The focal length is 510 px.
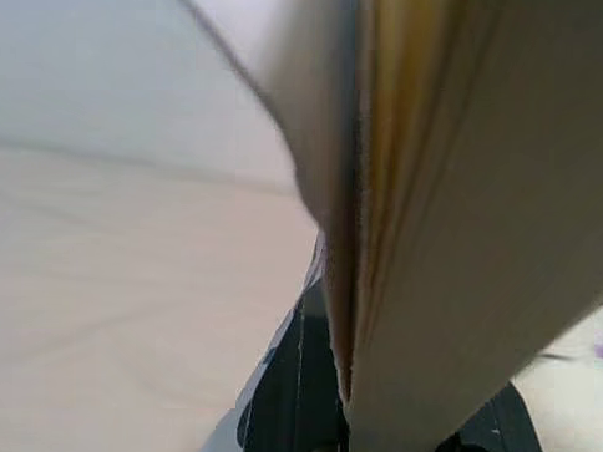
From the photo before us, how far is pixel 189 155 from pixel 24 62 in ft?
1.027

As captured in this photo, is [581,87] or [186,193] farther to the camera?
[186,193]

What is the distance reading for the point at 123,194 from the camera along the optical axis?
843mm

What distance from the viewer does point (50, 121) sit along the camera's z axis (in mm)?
898

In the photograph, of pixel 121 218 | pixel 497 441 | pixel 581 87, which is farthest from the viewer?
pixel 121 218

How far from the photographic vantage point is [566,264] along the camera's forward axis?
0.177ft

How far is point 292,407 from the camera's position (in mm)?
68

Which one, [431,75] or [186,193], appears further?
[186,193]

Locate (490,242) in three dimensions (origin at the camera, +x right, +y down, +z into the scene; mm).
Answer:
(21, 2, 54)

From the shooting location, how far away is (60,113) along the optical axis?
2.916 feet

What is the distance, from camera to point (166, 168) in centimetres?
90.9

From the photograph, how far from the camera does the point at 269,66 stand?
6.1 cm

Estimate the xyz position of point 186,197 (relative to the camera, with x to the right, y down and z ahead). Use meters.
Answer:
(-0.195, -0.049, 0.854)

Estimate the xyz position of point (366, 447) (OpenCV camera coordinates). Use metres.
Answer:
(0.010, 0.032, 0.073)

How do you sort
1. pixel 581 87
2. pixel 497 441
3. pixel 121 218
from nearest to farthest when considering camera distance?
pixel 581 87
pixel 497 441
pixel 121 218

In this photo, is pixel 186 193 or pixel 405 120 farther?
pixel 186 193

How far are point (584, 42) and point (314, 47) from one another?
0.094ft

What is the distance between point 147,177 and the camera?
89.1 centimetres

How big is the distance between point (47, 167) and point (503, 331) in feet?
3.123

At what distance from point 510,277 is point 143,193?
84.9 cm

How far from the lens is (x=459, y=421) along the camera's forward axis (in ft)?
0.223

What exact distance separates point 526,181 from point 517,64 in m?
0.012

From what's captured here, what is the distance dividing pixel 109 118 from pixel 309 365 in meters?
0.897
